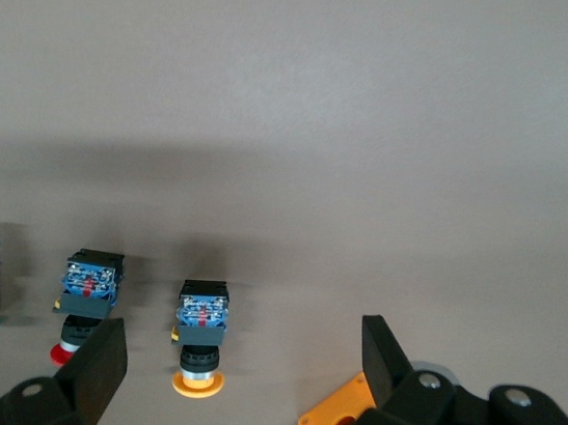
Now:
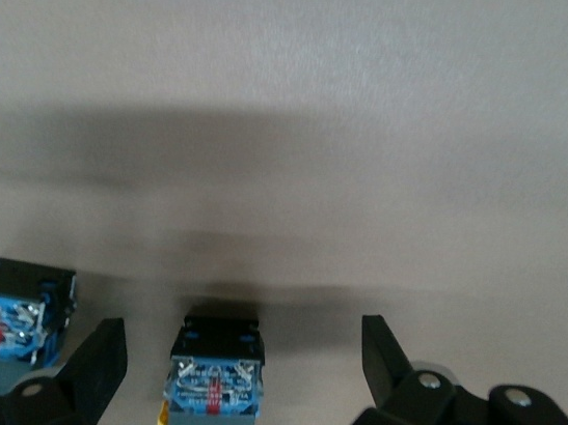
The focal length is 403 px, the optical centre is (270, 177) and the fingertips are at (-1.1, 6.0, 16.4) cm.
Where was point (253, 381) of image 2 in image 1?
[223, 308]
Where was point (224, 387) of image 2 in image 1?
[208, 311]
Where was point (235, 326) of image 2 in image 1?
[213, 283]
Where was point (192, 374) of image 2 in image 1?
[191, 304]
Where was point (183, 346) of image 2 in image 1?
[185, 291]
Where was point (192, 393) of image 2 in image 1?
[191, 314]
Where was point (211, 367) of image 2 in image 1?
[201, 300]
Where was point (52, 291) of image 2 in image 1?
[116, 265]
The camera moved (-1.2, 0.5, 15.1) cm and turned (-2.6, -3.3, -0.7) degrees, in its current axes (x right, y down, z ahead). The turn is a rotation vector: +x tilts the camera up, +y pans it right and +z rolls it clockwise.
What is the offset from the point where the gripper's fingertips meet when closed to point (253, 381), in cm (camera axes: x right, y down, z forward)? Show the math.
Same point in image 1: (223, 308)
Lens distortion: small
Corrected for the turn = (223, 308) rotated by (2.6, 3.3, 0.7) degrees = (245, 287)
Parallax in y = 287 - 381 = -94 px
Pixels from centre = 287 - 177 = 110 px
Depth = (focal length × move down - pixels from centre × move ahead) / parallax = (403 × 0.5 - 110 × 15.1) / (-94) = (201.5 - 1661) / (-94) = -1459.5 / (-94) = 15.5 cm
Right of the camera = (x - centre x) × depth / focal length = (253 - 270) × 15.5 / 403 = -0.7 cm
Down from the camera = (y - centre y) × depth / focal length = (381 - 177) × 15.5 / 403 = 7.8 cm
From the fingertips = (right, down, depth) - fingertips = (-0.7, 7.8, 15.5) - (-1.1, 6.0, 16.4) = (0.4, 1.8, -0.9) cm
Between the fingers? no
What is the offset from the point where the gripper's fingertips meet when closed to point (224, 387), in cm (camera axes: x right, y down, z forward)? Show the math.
Same point in image 1: (208, 311)
Lens distortion: small
Corrected for the turn = (208, 311) rotated by (2.6, 3.3, 0.7) degrees = (231, 289)
Parallax in y = 289 - 387 = -98 px
Pixels from centre = 289 - 177 = 112 px
Depth = (focal length × move down - pixels from centre × move ahead) / parallax = (403 × 0.5 - 112 × 15.1) / (-98) = (201.5 - 1691.2) / (-98) = -1489.7 / (-98) = 15.2 cm
Right of the camera = (x - centre x) × depth / focal length = (224 - 270) × 15.2 / 403 = -1.7 cm
Down from the camera = (y - centre y) × depth / focal length = (387 - 177) × 15.2 / 403 = 7.9 cm
From the fingertips = (right, down, depth) - fingertips = (-1.7, 7.9, 15.2) - (-1.1, 6.0, 16.4) = (-0.6, 1.9, -1.2) cm
Between the fingers? no
